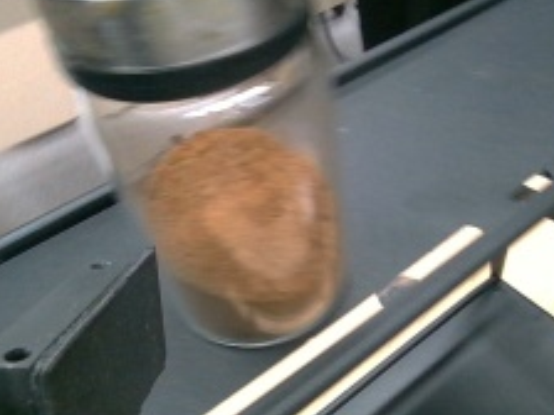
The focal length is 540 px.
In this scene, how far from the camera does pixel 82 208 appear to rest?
26.1 cm

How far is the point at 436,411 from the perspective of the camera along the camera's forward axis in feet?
1.413

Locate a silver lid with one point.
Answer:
(181, 13)

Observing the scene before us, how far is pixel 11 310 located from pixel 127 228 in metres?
0.059

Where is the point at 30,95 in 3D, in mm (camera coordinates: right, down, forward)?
(-593, -271, 1375)

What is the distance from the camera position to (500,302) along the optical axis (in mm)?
496

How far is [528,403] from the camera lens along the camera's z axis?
42.1cm

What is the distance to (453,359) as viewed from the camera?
0.463 m

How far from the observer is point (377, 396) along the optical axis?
17.69 inches

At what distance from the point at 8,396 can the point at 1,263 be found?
8.15 inches

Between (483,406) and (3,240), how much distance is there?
376 millimetres

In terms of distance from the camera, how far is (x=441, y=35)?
35.4 centimetres

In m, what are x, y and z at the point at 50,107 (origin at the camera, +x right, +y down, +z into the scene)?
(-0.560, -0.248, 1.408)

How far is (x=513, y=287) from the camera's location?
1.665 feet
